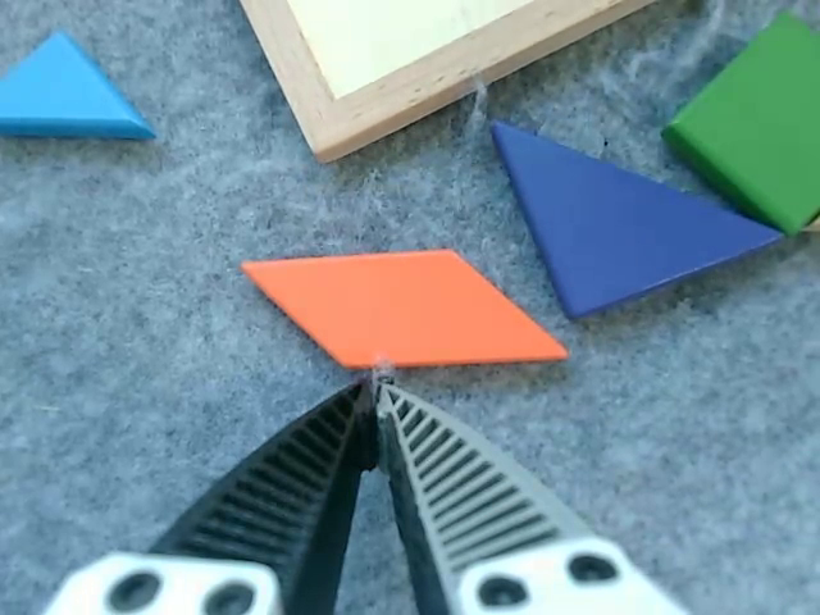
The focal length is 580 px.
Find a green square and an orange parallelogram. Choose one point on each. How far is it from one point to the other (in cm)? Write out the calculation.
Green square: pixel (756, 122), depth ≈ 12.1 cm
Orange parallelogram: pixel (404, 309), depth ≈ 12.6 cm
Offset across the image ≈ 8.3 cm
Depth offset = 12.6 - 12.1 = 0.5 cm
Distance = √(offset across the image² + depth offset²) = √(8.3² + 0.5²) = 8.3 cm
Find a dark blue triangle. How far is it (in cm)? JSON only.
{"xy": [615, 218], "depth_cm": 12.3}
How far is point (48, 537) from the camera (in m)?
0.140
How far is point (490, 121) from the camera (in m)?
0.136
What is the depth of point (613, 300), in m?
0.122
